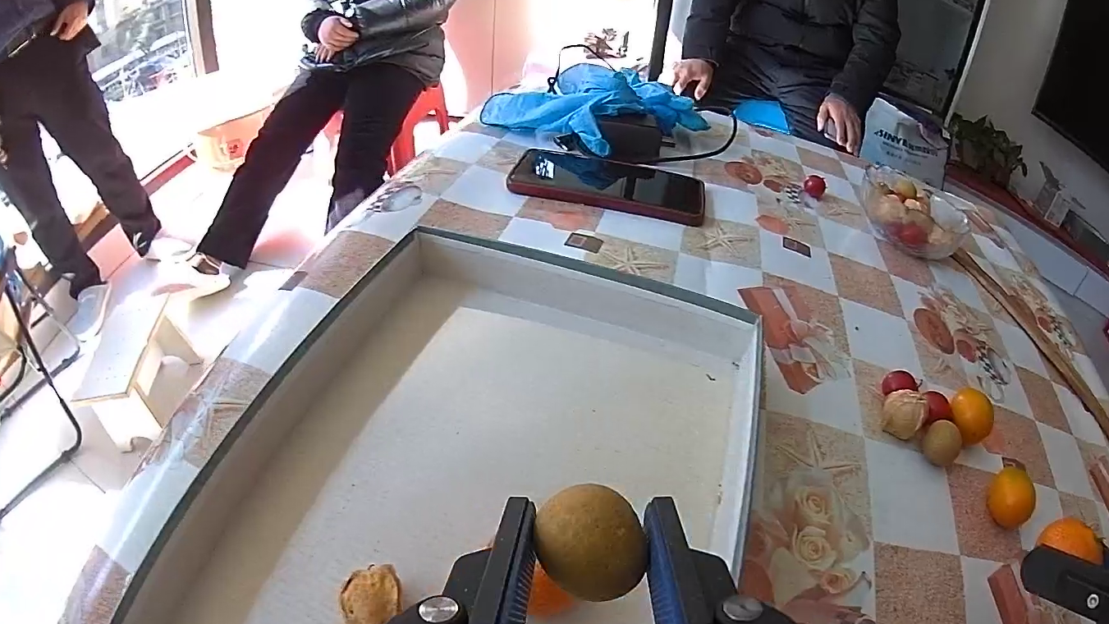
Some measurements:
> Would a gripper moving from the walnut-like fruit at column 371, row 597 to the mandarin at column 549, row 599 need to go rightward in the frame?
yes
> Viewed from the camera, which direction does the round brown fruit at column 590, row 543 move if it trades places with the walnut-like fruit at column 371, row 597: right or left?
left
